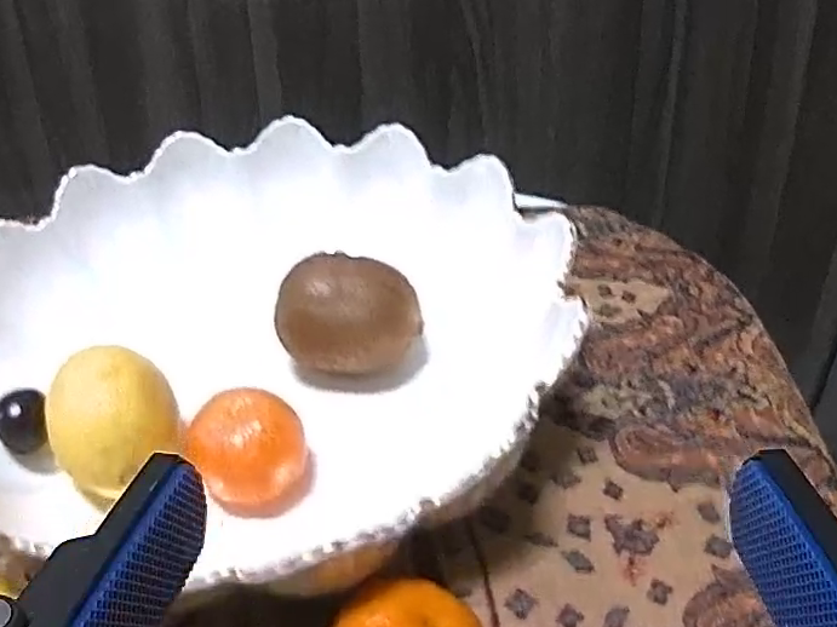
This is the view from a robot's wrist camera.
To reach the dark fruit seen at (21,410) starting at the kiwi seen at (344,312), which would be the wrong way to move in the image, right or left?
right
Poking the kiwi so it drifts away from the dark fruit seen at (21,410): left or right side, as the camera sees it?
left
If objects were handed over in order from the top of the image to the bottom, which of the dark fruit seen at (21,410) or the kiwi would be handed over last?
the dark fruit
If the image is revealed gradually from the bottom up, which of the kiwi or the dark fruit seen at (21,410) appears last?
the kiwi
